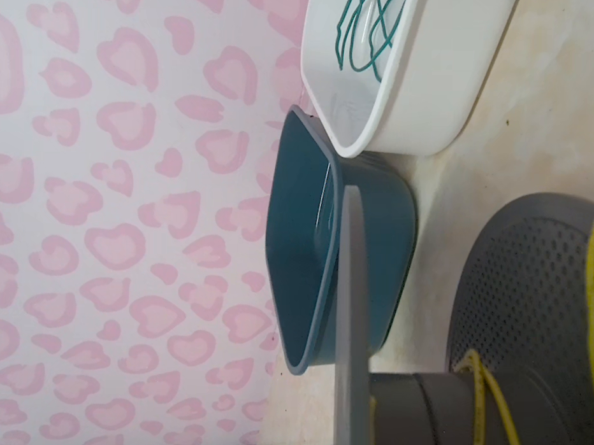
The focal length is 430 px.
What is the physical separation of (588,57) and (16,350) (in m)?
0.76

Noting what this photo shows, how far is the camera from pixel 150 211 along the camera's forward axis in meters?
0.59

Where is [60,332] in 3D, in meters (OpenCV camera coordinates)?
(-0.331, 0.148, 0.662)

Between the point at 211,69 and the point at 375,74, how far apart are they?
220 millimetres

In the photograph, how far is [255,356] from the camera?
0.73m

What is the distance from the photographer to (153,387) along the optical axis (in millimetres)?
731

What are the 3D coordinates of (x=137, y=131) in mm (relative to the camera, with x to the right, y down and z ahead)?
(-186, -102, 548)

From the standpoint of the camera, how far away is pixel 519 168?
198 mm

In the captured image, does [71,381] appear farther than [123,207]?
Yes

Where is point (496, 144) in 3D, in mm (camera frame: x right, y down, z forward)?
(108, -39, 217)

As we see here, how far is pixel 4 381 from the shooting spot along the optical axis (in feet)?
2.25

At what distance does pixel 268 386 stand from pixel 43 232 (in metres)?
0.41

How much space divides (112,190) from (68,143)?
0.222 feet

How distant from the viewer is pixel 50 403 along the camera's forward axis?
71.7 centimetres

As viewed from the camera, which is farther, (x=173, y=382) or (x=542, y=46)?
(x=173, y=382)

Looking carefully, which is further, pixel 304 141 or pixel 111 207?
pixel 111 207

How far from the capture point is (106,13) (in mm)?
489

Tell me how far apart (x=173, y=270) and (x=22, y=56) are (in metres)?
0.29

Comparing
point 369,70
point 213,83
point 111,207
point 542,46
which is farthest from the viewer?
point 111,207

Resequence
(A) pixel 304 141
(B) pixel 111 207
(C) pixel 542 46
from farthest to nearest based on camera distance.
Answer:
(B) pixel 111 207 → (A) pixel 304 141 → (C) pixel 542 46

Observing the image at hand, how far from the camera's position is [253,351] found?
72.5 cm

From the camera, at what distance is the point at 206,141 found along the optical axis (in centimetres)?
56.1

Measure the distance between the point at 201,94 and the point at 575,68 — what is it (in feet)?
1.44
